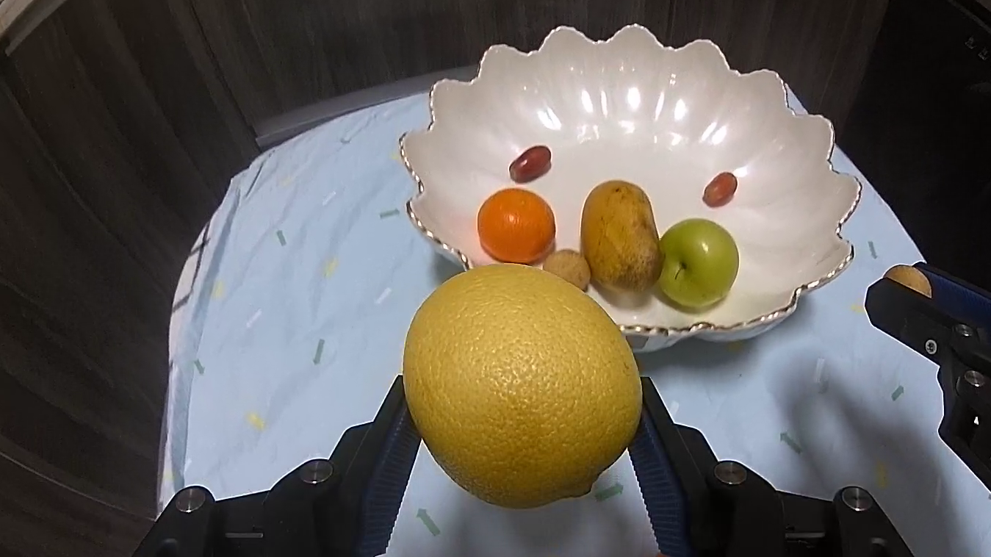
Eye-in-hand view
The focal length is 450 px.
Q1. Please check if the large yellow citrus fruit's width goes beyond 3 centimeters. Write 1 for yes and 0 for no.
A1. 1

Q2. How far are the orange tangerine at pixel (517, 224) and the large yellow citrus fruit at pixel (521, 376) from each other? No need to be exact.
A2. 17 centimeters

Q3. Which sits in front relative to the camera, the orange tangerine at pixel (517, 224) or the large yellow citrus fruit?
A3. the large yellow citrus fruit

